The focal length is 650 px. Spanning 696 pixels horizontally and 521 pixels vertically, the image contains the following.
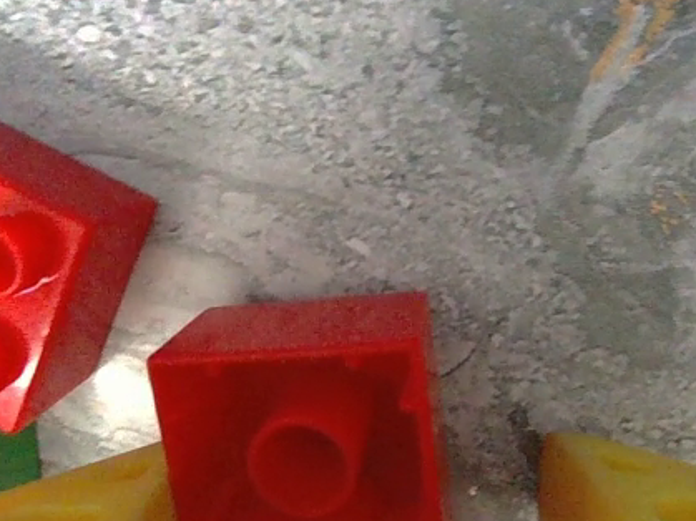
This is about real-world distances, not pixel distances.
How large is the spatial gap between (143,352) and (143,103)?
38 millimetres

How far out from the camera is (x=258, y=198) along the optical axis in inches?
3.64

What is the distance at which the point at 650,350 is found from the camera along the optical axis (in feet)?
0.291

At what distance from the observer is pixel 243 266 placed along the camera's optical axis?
3.76 inches

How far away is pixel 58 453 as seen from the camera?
0.109 meters

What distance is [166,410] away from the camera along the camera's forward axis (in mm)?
75

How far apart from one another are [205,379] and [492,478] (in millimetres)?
48

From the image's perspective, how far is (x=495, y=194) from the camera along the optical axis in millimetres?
87

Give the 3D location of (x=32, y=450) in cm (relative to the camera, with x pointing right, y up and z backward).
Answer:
(-5.1, -3.0, -10.7)

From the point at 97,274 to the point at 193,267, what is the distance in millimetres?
14

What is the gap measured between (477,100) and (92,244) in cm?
5.3

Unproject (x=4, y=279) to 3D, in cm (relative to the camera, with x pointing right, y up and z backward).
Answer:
(-4.1, -0.2, -7.9)

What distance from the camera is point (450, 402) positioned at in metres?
0.095

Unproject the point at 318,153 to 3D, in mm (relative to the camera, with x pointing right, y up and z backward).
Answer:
(-4, 15, -89)

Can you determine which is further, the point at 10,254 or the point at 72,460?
the point at 72,460

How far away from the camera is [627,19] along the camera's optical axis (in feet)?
0.257

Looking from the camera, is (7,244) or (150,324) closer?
(7,244)

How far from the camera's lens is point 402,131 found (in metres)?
0.087

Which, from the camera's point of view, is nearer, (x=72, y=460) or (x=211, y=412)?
(x=211, y=412)

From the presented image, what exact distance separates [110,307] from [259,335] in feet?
0.100

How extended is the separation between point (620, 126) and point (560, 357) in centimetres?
3.3
